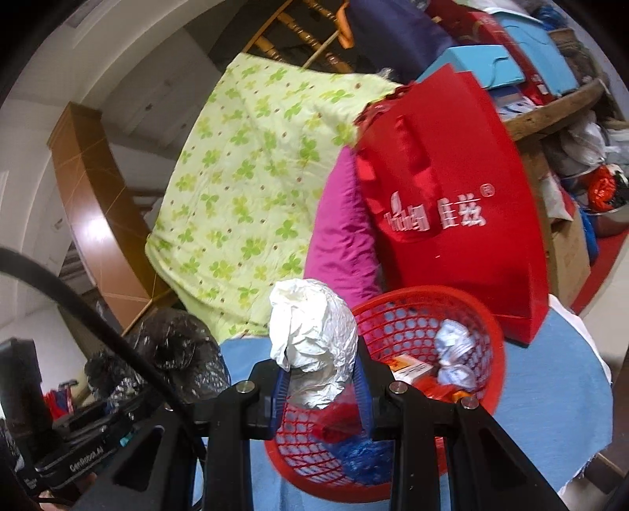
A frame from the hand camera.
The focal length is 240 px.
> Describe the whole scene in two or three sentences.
A black gripper holds a crumpled silvery-white wad above a red plastic basket that has a few wrapped or crumpled items in it. The basket sits on a light blue surface, with a large red shopping bag, a magenta cushion and a pale green leaf-patterned cloth behind it. The room around them is cluttered, with a black plastic bag on the left and boxes and other items piled on the right.
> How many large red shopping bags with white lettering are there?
Just one
> Okay, pixel (x=292, y=418) versus pixel (x=313, y=194): which one's closer to the camera?
Pixel (x=292, y=418).
> does pixel (x=192, y=337) exceed 9 centimeters in distance from the camera
Reply YES or NO.
YES.
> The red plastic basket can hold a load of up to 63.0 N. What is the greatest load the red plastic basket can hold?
The red plastic basket can hold up to 63.0 N.
> Quick sanity check: pixel (x=233, y=213) more than 73 centimeters out from the camera? Reply YES or NO.
YES.
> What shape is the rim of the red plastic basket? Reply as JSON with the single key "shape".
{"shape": "round"}
> In terms of distance to the camera, which is greater: pixel (x=519, y=335) or the crumpled white paper wad at (x=311, y=342)?
Pixel (x=519, y=335).
